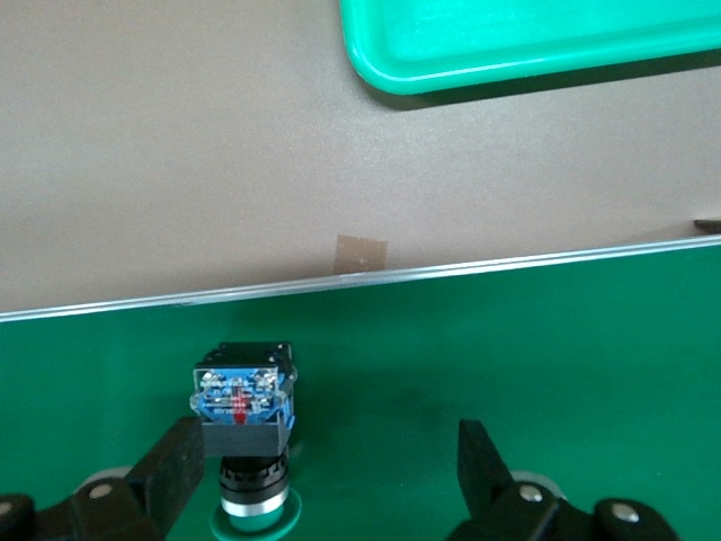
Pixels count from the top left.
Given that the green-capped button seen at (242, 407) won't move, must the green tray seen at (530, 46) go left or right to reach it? left
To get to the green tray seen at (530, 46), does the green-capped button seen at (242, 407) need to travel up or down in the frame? up
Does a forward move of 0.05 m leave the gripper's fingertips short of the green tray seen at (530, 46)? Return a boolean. true
